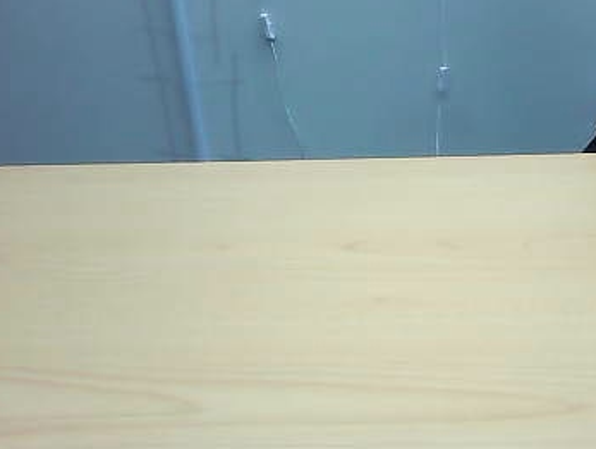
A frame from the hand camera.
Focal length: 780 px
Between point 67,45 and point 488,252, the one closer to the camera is point 488,252.
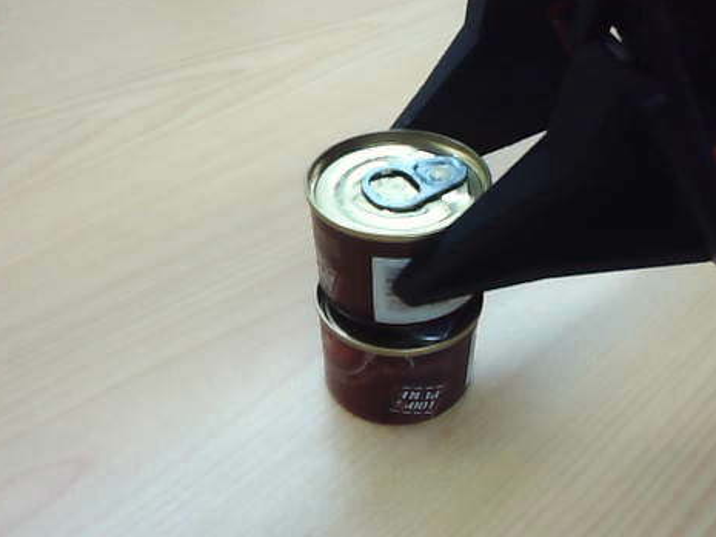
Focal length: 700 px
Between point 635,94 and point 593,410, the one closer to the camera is point 635,94.
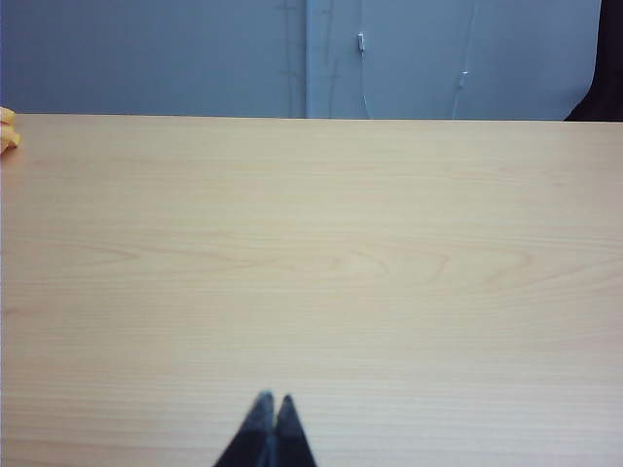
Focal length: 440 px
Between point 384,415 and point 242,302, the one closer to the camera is point 384,415.
